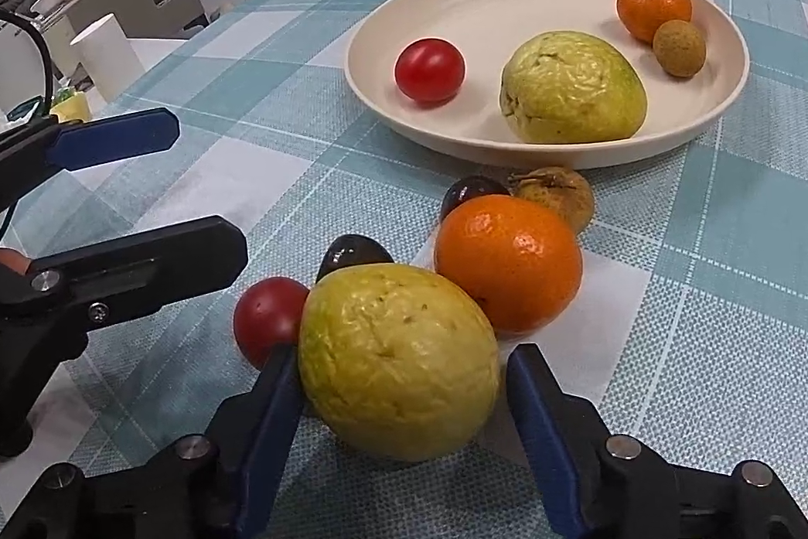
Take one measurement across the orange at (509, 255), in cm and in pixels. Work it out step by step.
Physical size ≈ 4.1 cm
Opposite edges: (460, 206), (563, 309)
Apparent size = √((563 - 460)² + (309 - 206)²) = 146 px
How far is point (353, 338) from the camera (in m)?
0.100
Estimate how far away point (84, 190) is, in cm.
27.6
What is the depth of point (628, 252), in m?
0.153
